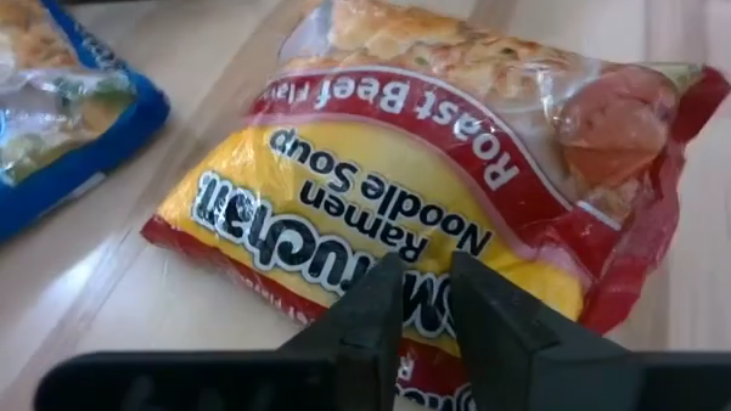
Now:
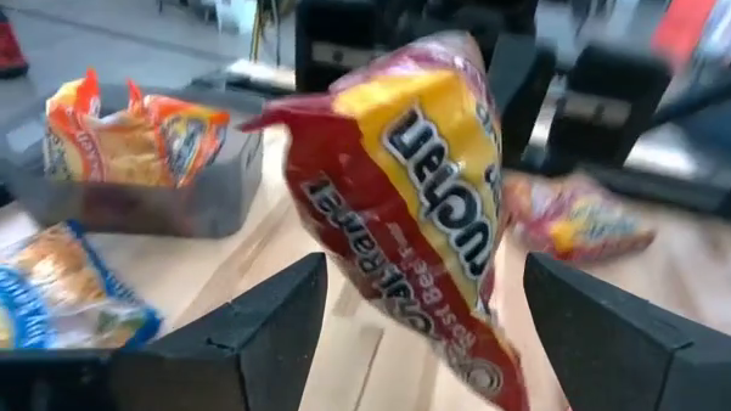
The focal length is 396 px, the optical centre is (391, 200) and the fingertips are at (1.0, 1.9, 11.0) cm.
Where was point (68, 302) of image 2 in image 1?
[4, 68]
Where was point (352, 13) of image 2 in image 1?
out of view
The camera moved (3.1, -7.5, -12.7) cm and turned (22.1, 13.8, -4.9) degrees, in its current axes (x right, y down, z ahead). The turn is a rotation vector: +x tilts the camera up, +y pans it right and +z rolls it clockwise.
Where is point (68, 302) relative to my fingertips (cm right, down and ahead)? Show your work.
Same point in image 1: (4, 68)
Lens distortion: small
With the camera's turn undone = (4, 68) rotated by (-22.1, -13.8, 4.9) degrees = (-184, 165)
Disparity in x = -184 - 68 = -252 px
Pixels from centre = -184 - 391 = -575 px
Depth = (focal length * move right - pixels from centre * move ahead) / disparity = (396 * 3.1 - (-575) * (-12.7)) / (-252) = (1227.6 - 7302.5) / (-252) = -6074.9 / (-252) = 24.1 cm
Right of the camera ≈ -20.0 cm
Down from the camera ≈ 6.3 cm
From the fingertips = (right, down, depth) - fingertips = (-20.0, 6.3, 24.1) - (1.0, 1.9, 11.0) = (-21.0, 4.4, 13.1) cm
Would the fingertips close on that exact spot? no
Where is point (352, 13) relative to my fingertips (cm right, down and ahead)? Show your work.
Same point in image 1: out of view, so can't triangulate
Estimated depth ≈ 19.6 cm
Right of the camera = (x - centre x) * depth / focal length = (352 - 391) * 19.6 / 396 = -1.9 cm
Down from the camera = (y - centre y) * depth / focal length = (13 - 200) * 19.6 / 396 = -9.3 cm
From the fingertips = (right, down, depth) - fingertips = (-1.9, -9.3, 19.6) - (1.0, 1.9, 11.0) = (-2.9, -11.2, 8.6) cm
Would the fingertips close on that exact spot? no
